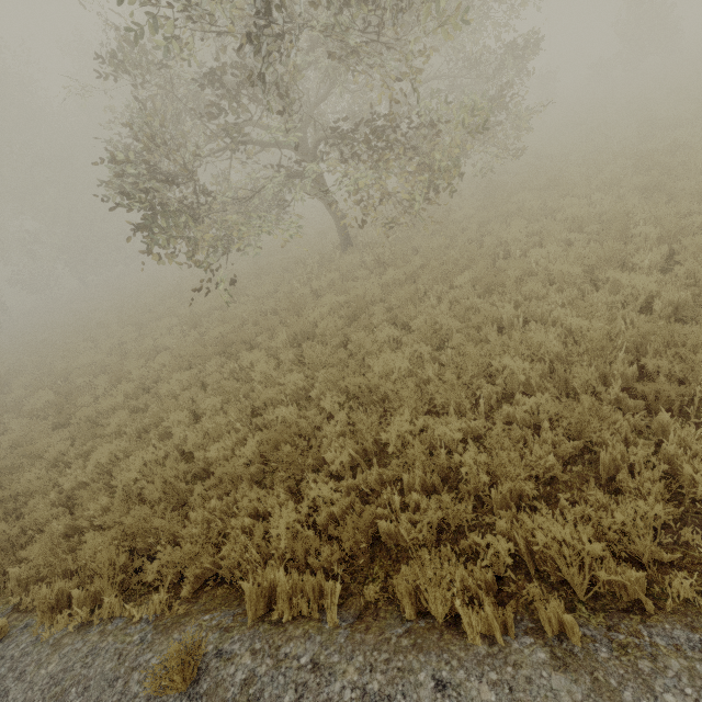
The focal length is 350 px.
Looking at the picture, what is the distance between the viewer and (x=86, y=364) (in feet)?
42.3

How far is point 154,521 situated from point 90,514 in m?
1.82

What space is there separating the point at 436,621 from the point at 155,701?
2.49 m

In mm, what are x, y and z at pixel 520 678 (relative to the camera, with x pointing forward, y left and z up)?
(2396, -1157, -2235)

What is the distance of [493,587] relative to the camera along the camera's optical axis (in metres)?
3.19

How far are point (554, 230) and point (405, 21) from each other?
304 inches

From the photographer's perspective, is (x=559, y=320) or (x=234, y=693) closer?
(x=234, y=693)

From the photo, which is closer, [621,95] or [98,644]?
[98,644]

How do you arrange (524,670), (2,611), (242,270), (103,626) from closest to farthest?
(524,670), (103,626), (2,611), (242,270)

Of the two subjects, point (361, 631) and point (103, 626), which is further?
point (103, 626)

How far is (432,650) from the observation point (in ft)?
8.89

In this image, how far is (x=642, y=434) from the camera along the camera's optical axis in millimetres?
4027

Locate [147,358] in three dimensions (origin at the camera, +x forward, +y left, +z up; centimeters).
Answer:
(1132, 656, -23)

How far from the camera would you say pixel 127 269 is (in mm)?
34688

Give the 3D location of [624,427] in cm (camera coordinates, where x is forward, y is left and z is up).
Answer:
(386, -301, -84)

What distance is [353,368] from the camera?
22.0 feet

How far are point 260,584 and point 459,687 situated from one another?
2.10 metres

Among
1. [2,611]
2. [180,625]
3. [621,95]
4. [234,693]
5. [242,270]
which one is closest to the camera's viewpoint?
[234,693]

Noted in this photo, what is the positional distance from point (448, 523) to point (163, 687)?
120 inches

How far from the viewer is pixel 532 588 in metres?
3.06

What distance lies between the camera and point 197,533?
187 inches
